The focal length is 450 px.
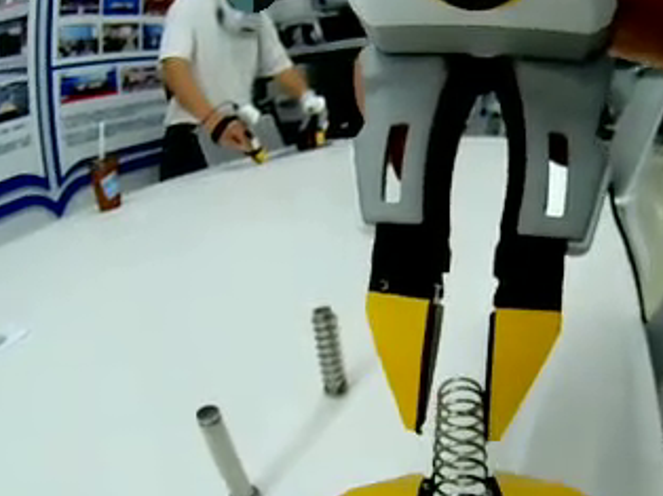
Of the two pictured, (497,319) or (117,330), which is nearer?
(497,319)

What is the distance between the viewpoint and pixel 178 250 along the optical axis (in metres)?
0.608

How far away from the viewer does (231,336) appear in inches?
14.27

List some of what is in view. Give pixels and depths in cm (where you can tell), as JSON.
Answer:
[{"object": "person", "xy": [233, 45], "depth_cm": 142.4}, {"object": "spring", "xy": [459, 456]}]

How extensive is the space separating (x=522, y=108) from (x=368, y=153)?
0.051m

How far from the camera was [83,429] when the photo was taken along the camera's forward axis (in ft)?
0.850

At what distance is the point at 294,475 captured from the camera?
0.213 meters

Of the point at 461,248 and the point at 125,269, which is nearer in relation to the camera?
the point at 461,248

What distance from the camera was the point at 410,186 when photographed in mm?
137

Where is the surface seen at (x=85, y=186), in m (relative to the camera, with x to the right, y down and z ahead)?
(-1.371, -0.334, 2.176)

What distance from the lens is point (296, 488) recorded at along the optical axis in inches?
8.03

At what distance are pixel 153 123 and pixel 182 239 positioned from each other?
7.169 feet

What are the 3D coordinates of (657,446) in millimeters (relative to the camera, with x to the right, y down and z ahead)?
(168, 108, 174)

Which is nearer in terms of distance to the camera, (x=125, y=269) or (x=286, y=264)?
(x=286, y=264)

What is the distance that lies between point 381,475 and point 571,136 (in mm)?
180

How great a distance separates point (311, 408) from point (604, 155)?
0.715ft

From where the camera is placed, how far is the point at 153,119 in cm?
251.0

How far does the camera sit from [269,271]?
493 mm
